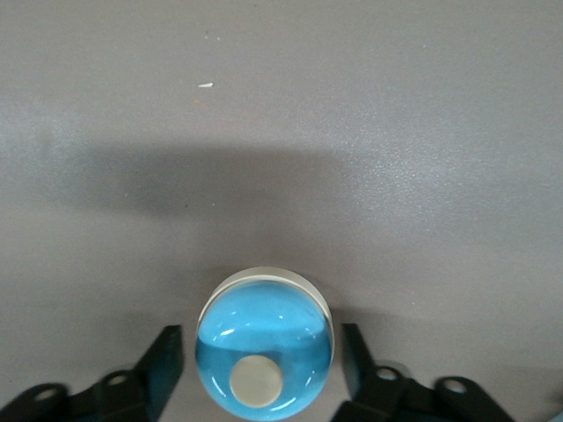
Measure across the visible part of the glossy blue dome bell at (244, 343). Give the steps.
Actual size ≈ 5.3 cm
Edges: (197, 343), (332, 343)
Apparent size = 332 - 197 = 135 px
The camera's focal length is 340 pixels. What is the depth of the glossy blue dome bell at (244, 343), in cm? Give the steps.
Distance = focal length × actual size / apparent size = 340 × 5.3 / 135 = 13.3 cm
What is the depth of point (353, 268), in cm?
15.7
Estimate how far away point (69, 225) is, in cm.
16.1
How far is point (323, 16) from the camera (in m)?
0.146
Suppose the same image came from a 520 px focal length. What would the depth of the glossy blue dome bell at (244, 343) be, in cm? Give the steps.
Distance = focal length × actual size / apparent size = 520 × 5.3 / 135 = 20.4 cm
